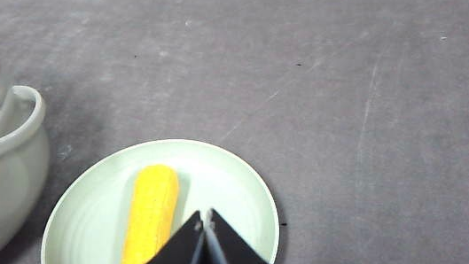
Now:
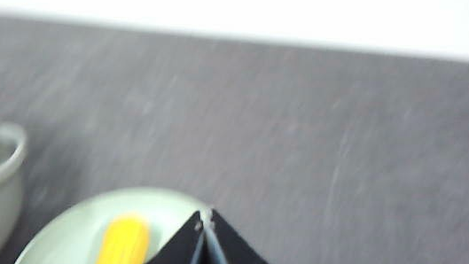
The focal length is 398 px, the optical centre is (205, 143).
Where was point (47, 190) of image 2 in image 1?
[72, 144]
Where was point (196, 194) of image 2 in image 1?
[222, 139]
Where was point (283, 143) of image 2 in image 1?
[309, 79]
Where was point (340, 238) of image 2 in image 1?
[374, 173]
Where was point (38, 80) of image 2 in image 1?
[49, 33]
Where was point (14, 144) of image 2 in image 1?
[33, 101]
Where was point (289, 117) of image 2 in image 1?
[314, 51]
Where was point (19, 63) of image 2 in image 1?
[28, 17]
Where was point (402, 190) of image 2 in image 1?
[439, 118]
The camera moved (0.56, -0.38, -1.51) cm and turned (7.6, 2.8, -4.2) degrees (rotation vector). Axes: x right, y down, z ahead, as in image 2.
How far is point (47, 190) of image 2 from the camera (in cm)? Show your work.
In image 1: (72, 144)
Lens distortion: small
Corrected for the turn = (72, 144) rotated by (-7.6, -2.8, 4.2) degrees = (47, 187)
Parallax in y = 187 − 190 = -3 px, too small to triangulate
Depth ≈ 46.0 cm
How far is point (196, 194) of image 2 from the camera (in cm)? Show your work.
In image 1: (222, 139)
Lens distortion: small
Corrected for the turn = (222, 139) rotated by (-7.6, -2.8, 4.2) degrees = (201, 193)
Parallax in x = 201 − 196 = 5 px, too small to triangulate
Depth ≈ 45.9 cm
